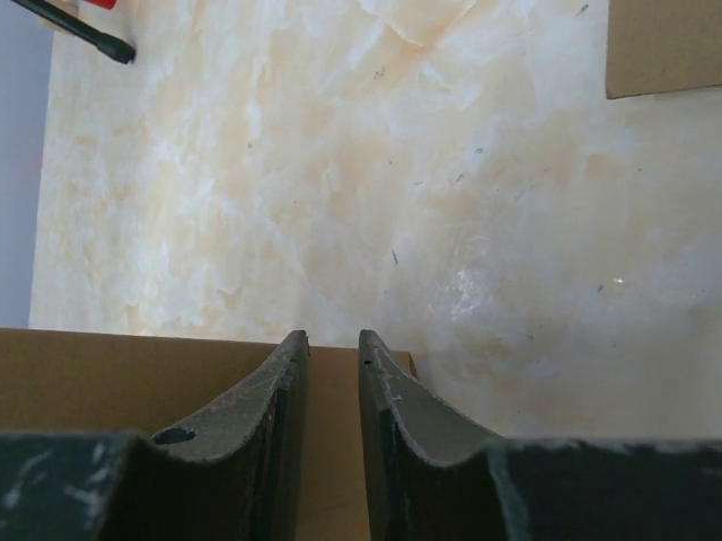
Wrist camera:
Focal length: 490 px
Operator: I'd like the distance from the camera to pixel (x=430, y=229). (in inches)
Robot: About 7.9 in from the camera.
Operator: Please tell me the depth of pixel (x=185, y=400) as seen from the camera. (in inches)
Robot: It's roughly 5.5 in from the lens.
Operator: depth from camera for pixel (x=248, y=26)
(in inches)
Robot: The camera is 11.4 in from pixel (x=248, y=26).
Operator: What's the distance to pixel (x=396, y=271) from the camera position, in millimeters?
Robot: 211 mm from the camera.
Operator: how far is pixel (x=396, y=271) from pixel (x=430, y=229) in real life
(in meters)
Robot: 0.024 m or so.
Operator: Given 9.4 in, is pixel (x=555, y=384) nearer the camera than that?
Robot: yes
